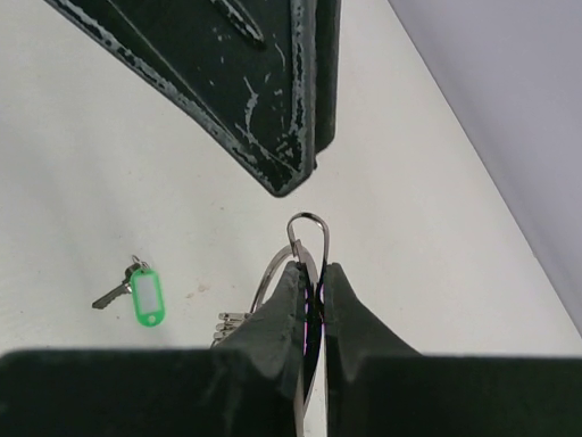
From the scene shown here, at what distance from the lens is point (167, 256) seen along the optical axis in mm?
389

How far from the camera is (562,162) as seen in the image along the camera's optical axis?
0.61 metres

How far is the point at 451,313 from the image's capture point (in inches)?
20.43

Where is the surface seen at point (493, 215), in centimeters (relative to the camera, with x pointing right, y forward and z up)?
(30.2, 63.8, 0.4)

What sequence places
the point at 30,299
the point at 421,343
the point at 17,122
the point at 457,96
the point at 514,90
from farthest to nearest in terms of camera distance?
the point at 457,96 → the point at 514,90 → the point at 421,343 → the point at 17,122 → the point at 30,299

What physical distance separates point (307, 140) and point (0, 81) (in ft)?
1.26

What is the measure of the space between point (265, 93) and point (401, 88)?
0.60 m

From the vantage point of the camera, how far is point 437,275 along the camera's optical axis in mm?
532

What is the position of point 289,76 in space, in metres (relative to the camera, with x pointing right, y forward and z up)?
(0.000, 0.099, 0.031)

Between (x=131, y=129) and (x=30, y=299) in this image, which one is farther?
(x=131, y=129)

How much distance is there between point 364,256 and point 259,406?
0.45 meters

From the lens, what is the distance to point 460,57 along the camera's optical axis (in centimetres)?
68.8

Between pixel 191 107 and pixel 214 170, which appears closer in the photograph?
pixel 191 107

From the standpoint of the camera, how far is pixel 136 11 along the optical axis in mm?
98

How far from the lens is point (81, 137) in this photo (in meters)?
0.40

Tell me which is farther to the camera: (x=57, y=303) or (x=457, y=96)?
(x=457, y=96)

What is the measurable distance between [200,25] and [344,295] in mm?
71

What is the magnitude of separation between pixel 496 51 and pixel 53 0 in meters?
0.69

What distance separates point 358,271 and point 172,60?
0.40 meters

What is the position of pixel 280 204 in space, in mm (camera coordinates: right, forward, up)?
(-11, 466, 15)

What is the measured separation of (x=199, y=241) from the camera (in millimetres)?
408

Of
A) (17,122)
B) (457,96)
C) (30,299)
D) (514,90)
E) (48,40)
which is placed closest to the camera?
(30,299)

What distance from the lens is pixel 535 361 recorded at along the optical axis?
3.3cm
